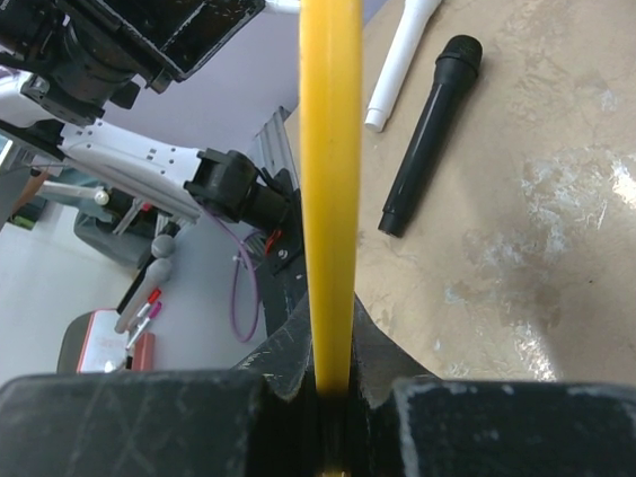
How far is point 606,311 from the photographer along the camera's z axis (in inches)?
11.65

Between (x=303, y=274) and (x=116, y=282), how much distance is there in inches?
101.14

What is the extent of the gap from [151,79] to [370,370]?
289 mm

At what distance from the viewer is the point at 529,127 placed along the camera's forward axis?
1.343 feet

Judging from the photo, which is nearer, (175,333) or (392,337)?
(392,337)

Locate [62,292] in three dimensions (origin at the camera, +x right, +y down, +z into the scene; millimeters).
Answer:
(-1479, 314, 2612)

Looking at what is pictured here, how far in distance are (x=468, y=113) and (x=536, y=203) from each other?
15.4cm

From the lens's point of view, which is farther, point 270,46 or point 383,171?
point 270,46

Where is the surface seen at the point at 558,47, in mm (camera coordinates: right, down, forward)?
(235, -186, 420)

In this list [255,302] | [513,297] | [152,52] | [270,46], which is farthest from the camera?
[270,46]

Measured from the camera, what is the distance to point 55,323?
2502 mm

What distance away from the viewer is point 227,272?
30.19 inches

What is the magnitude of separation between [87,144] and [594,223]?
0.574m

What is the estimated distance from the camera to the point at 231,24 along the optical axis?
0.909 ft

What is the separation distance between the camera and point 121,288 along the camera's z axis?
2.814 meters

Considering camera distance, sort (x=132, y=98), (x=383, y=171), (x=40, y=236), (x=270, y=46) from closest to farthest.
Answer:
(x=132, y=98)
(x=383, y=171)
(x=270, y=46)
(x=40, y=236)

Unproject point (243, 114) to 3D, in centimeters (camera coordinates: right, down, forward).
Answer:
(-14.7, -24.3, 87.9)

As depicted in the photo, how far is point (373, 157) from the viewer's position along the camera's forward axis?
0.581m

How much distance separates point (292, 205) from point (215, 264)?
0.732 ft

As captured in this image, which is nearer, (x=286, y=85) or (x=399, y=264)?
(x=399, y=264)

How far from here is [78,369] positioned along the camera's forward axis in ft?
4.646

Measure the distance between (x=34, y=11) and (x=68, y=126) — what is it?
10.88 inches

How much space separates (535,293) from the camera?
34.1cm
